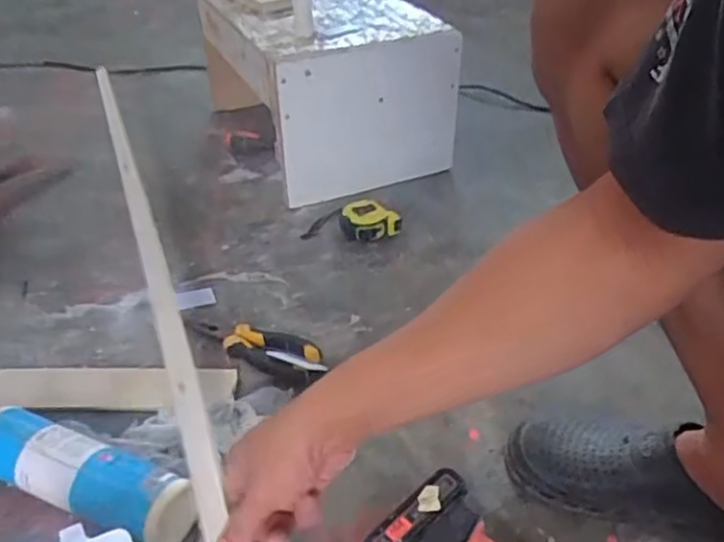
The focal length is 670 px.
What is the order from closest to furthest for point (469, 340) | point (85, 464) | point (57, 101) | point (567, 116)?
point (469, 340) → point (567, 116) → point (85, 464) → point (57, 101)

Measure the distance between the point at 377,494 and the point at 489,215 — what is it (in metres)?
0.524

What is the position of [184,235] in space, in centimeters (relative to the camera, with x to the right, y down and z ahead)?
(-24.9, -5.0, 96.2)

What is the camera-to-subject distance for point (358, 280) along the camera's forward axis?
0.905 metres

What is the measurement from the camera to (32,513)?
2.019 ft

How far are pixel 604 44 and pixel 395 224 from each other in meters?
0.522

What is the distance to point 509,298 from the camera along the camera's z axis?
43.1cm

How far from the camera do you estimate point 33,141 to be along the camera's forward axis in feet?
3.931

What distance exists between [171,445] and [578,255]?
0.434 m

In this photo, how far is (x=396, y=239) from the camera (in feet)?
3.176

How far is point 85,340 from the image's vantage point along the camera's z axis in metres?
0.805

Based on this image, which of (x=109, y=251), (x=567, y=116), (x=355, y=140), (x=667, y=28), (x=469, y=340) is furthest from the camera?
(x=355, y=140)

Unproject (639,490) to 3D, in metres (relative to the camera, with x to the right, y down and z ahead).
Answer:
(0.245, 0.195, 0.577)

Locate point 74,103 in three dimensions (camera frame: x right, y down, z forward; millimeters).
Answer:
(-522, -305, 1258)

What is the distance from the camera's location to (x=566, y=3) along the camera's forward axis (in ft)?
1.515

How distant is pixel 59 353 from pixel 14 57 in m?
1.157

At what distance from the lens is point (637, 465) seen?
578 mm

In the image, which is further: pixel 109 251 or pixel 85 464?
pixel 109 251

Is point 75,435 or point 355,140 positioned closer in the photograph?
point 75,435

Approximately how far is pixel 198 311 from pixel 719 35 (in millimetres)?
679

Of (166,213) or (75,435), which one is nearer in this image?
(75,435)

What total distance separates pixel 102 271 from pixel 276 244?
230 mm

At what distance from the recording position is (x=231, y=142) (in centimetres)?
114.4
